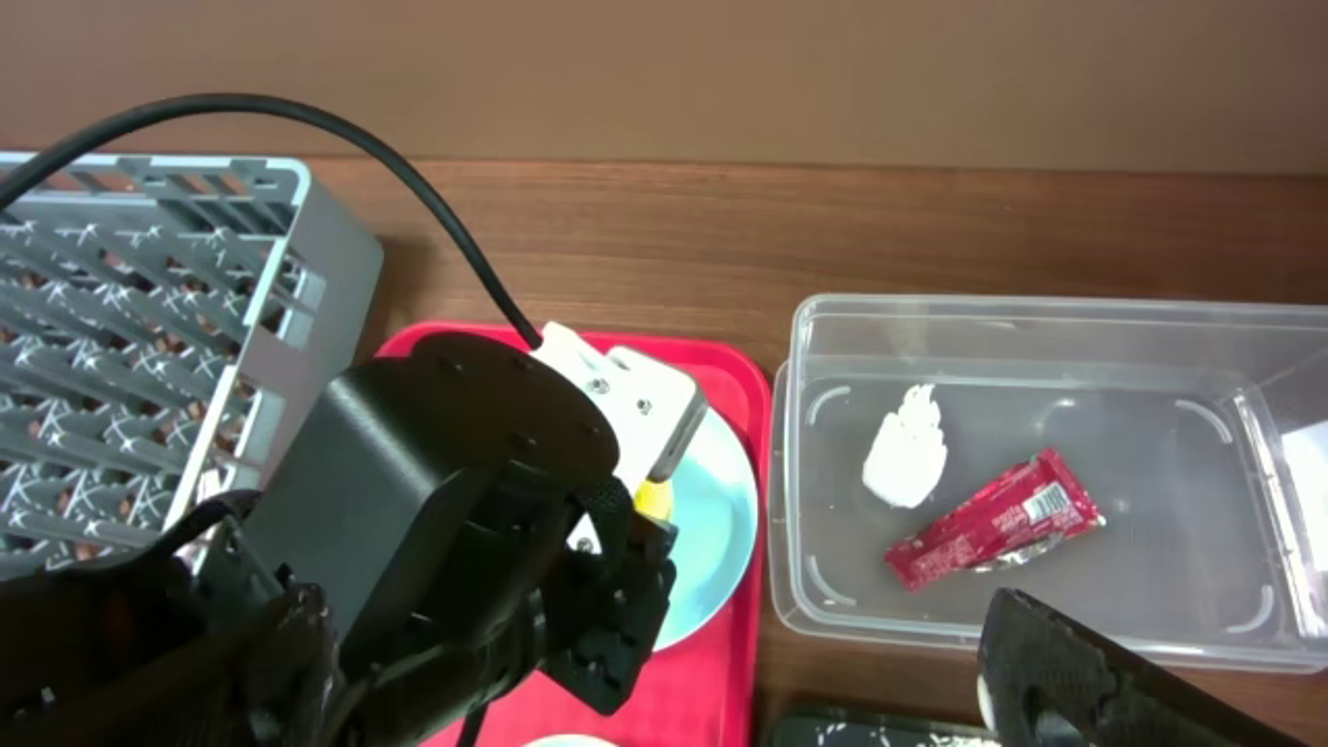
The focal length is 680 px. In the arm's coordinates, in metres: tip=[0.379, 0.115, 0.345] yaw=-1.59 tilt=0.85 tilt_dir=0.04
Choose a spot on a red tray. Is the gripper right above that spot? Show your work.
Red tray: pixel (689, 706)
Where the gripper would land: (697, 661)
Error right in the picture ≈ -0.005 m
Error up in the picture ≈ -0.024 m
Picture right, in the arm's axes = (cos(yaw), sin(yaw)) = (cos(-1.59), sin(-1.59)) = (-0.019, -1.000)
Picture up, in the arm's axes = (-sin(yaw), cos(yaw)) = (1.000, -0.019)
Move = error right × picture right + error up × picture up = -0.005 × (-0.019, -1.000) + (-0.024) × (1.000, -0.019) = (-0.024, 0.005) m
Goal = tip + move = (0.379, 0.115) + (-0.024, 0.005) = (0.355, 0.120) m
Distance to move = √((-0.024)² + 0.005²) = 0.025 m
Lined up (within 0.02 m)? 0.025 ≥ 0.02, so no
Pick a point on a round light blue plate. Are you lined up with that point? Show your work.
Round light blue plate: pixel (712, 476)
Where the gripper would land: (697, 661)
Error right in the picture ≈ 0.012 m
Error up in the picture ≈ 0.116 m
Picture right, in the arm's axes = (cos(yaw), sin(yaw)) = (cos(-1.59), sin(-1.59)) = (-0.019, -1.000)
Picture up, in the arm's axes = (-sin(yaw), cos(yaw)) = (1.000, -0.019)
Move = error right × picture right + error up × picture up = 0.012 × (-0.019, -1.000) + 0.116 × (1.000, -0.019) = (0.116, -0.014) m
Goal = tip + move = (0.379, 0.115) + (0.116, -0.014) = (0.495, 0.101) m
Distance to move = √(0.116² + (-0.014)²) = 0.117 m
Lined up (within 0.02 m)? 0.117 ≥ 0.02, so no
